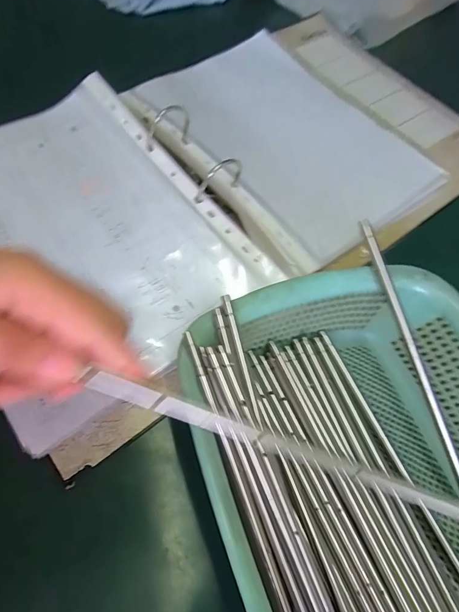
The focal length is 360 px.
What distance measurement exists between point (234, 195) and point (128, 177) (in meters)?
0.10

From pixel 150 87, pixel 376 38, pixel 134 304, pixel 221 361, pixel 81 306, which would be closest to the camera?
pixel 81 306

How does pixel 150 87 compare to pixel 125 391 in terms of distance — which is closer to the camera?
pixel 125 391

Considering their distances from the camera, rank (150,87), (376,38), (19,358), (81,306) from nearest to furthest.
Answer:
1. (19,358)
2. (81,306)
3. (150,87)
4. (376,38)

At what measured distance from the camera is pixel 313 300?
0.28m

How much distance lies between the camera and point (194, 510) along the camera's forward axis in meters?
0.25

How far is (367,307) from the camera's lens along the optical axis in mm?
313

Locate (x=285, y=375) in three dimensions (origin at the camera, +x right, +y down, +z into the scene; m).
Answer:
(0.040, 0.058, 0.295)

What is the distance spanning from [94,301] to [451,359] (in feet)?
0.89

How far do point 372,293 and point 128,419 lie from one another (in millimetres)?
213

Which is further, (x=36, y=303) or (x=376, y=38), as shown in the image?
(x=376, y=38)

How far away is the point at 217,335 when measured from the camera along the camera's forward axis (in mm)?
237

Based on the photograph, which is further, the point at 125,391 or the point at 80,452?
the point at 80,452

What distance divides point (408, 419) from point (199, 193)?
0.869 feet

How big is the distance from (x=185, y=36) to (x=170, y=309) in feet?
1.72

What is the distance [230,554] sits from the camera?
183mm

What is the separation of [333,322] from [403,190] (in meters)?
0.20

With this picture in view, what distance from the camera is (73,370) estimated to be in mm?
145

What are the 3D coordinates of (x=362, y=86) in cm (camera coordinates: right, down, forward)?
(16.4, -28.5, 52.2)

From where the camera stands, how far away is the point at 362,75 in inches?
20.75

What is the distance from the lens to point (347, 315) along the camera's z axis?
0.32 metres

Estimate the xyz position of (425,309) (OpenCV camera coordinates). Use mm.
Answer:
(143, 5, 300)

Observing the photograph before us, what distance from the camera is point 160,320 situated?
0.28 metres
